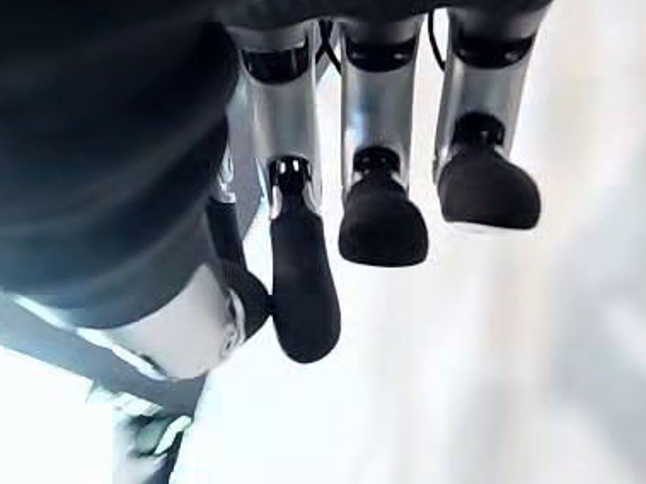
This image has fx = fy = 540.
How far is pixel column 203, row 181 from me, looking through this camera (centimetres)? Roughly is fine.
7 centimetres
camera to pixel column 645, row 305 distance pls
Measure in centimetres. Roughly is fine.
17 centimetres
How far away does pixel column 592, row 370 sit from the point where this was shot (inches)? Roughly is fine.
7 inches
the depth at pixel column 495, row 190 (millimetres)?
127 millimetres
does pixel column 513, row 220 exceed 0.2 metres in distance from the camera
No
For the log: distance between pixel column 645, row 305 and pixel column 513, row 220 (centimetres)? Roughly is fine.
8 centimetres
